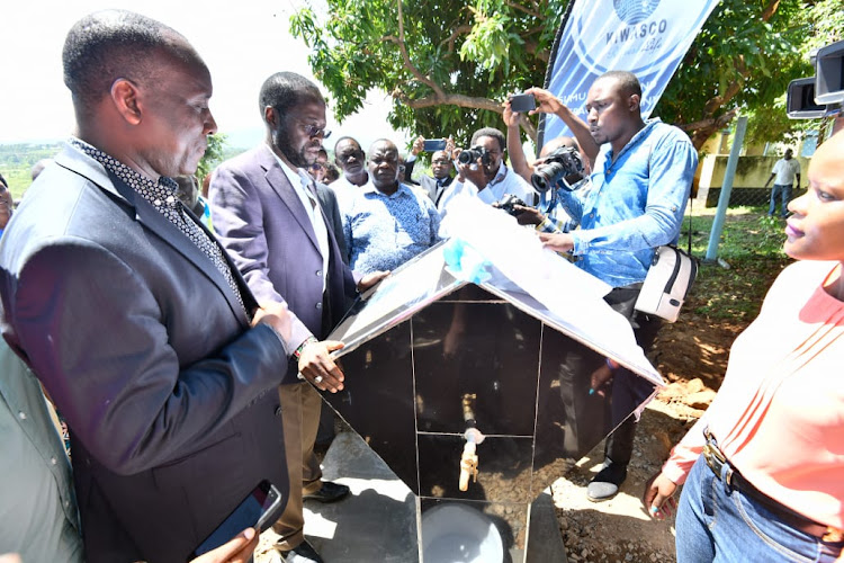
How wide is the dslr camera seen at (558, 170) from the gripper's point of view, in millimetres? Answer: Roughly 166 mm.
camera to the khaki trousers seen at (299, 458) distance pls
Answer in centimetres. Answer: It's roughly 177.3 cm from the lens.
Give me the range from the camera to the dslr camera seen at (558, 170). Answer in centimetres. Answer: About 196.4 cm from the camera.
